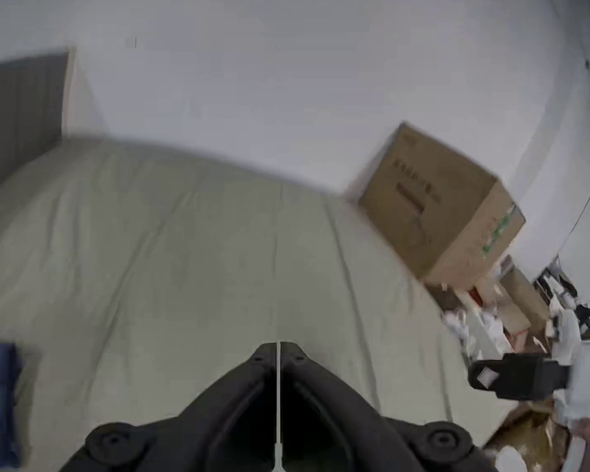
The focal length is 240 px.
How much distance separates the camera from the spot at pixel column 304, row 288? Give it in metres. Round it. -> about 0.52 m
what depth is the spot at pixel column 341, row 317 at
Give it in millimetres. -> about 493 mm
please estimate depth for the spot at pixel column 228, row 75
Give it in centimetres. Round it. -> about 76 cm
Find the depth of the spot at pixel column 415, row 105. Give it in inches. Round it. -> about 39 in
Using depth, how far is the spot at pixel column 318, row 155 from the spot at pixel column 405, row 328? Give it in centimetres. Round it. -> about 82 cm
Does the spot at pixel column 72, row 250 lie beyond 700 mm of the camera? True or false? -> false
